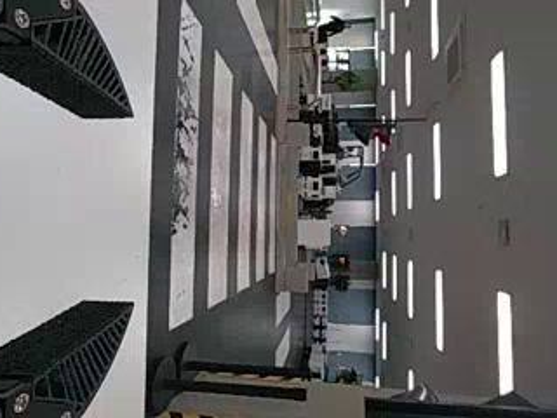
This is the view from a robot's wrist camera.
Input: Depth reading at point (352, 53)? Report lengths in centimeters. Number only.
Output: 1239
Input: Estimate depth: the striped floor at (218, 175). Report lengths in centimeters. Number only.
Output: 340
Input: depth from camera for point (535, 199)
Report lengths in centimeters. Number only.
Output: 321
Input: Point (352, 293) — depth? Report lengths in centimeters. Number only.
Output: 1397
